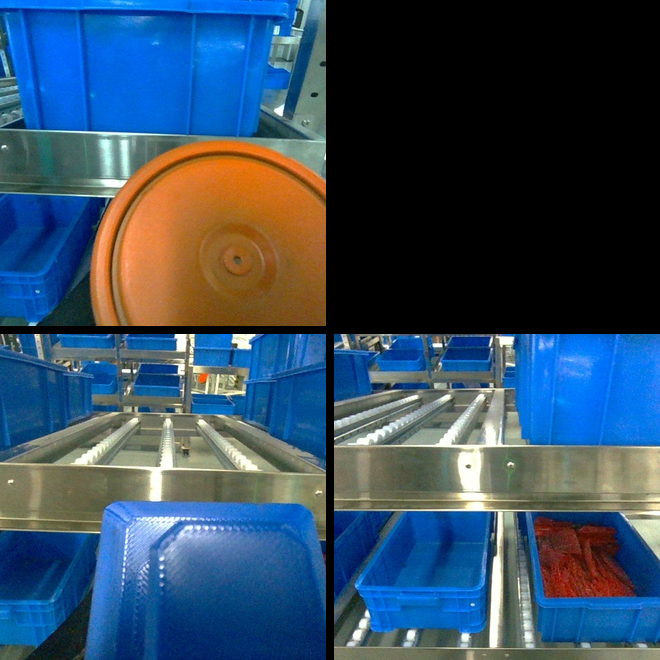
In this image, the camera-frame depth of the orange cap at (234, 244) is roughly 13 centimeters.
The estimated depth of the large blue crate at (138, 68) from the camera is 35 centimeters.
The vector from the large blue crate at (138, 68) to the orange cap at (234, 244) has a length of 28 centimeters.
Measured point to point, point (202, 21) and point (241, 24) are 5 centimeters apart.
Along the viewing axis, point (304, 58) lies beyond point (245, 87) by 12 centimeters.
